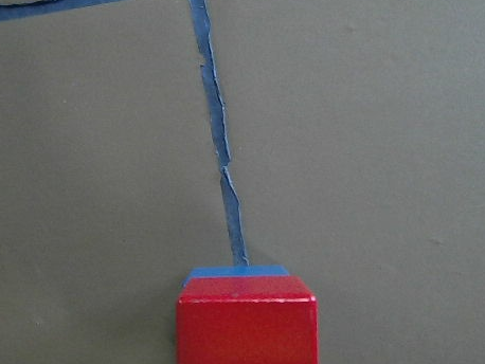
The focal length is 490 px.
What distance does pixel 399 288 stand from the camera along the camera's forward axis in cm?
26.9

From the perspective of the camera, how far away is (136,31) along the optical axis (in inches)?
10.74

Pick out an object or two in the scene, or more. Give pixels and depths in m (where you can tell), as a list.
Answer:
- red block (246, 330): 0.167 m
- blue block (237, 271)

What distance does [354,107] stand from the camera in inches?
10.76

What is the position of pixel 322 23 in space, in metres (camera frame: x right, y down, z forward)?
(0.044, -0.087, 0.275)

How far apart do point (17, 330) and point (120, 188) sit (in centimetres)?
9.6

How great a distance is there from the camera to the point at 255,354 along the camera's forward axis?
167mm

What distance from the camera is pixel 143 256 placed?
0.27 metres

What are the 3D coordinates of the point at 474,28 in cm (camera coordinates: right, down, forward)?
(12.8, -8.4, 27.7)

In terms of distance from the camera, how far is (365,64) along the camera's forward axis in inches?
10.82

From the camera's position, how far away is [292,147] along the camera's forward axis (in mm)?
271

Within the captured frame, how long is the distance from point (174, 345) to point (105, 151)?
0.11 m

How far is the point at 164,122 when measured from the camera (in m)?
0.27

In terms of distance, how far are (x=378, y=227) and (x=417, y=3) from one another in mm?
126

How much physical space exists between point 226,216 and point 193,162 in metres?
0.04
